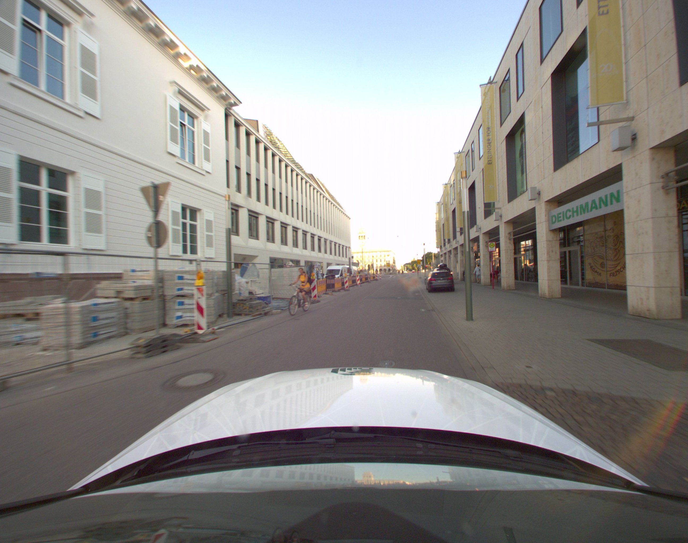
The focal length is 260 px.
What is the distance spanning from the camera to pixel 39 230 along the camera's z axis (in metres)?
8.25

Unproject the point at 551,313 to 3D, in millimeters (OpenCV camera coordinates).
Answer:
(6223, 1317, 7897)

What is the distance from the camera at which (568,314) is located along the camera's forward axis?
7.63 metres

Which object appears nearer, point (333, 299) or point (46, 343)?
point (46, 343)

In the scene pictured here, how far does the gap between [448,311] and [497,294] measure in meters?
6.50

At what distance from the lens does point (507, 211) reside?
15.7 metres

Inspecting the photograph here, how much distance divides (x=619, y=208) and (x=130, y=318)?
14174 millimetres

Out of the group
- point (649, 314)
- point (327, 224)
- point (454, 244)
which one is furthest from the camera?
point (327, 224)

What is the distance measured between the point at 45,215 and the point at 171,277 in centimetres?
526

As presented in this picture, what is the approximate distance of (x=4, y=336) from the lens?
6.90 m

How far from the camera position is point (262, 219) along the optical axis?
71.3 feet

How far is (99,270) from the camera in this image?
9.77 m

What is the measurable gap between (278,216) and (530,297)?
67.3 ft

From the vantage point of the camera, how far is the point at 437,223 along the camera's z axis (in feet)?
151

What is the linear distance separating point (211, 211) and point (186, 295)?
882 cm

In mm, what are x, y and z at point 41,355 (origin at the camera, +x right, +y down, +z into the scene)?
(-6196, 1707, 5180)

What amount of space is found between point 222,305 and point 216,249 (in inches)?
295

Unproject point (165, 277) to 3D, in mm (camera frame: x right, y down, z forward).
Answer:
(-5749, 227, 8074)

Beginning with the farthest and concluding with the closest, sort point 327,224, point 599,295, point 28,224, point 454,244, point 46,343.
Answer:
point 327,224
point 454,244
point 599,295
point 28,224
point 46,343

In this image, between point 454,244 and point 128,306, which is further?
point 454,244

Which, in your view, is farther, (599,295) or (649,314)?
(599,295)

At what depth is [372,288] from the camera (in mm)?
22833

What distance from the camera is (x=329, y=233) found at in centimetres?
3980
